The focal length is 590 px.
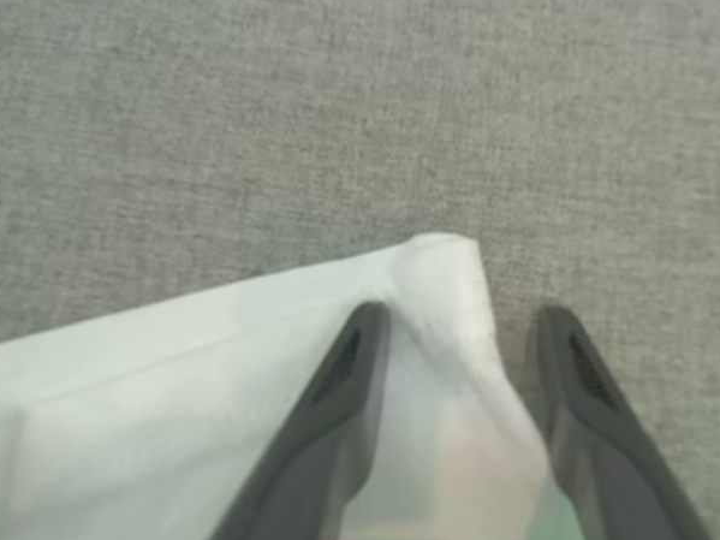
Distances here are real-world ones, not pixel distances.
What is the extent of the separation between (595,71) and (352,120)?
45 millimetres

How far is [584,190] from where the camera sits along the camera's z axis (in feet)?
0.320

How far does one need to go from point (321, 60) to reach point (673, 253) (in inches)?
2.76

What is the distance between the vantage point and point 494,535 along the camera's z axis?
90 millimetres

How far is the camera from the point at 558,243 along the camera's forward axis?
3.78 inches

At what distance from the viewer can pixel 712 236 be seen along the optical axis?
0.308 ft

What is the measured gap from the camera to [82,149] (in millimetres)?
107

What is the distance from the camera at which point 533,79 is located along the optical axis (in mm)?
103

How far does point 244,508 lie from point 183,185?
5.5cm

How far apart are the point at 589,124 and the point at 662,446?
0.187 ft

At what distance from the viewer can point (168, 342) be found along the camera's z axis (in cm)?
10.0

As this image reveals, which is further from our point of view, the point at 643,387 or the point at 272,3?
the point at 272,3

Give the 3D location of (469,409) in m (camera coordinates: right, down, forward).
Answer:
(0.018, 0.023, 0.095)

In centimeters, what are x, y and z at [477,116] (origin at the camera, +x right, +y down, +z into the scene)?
(2.1, -2.7, 10.2)

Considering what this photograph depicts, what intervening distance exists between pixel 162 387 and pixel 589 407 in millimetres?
66

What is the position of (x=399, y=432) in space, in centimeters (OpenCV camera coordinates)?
(0.6, 2.6, 9.5)

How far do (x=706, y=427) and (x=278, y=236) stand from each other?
7.7cm

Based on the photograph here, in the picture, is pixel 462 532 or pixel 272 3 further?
pixel 272 3

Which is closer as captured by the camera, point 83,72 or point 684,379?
point 684,379

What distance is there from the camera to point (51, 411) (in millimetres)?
99

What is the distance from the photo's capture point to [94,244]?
4.07 inches
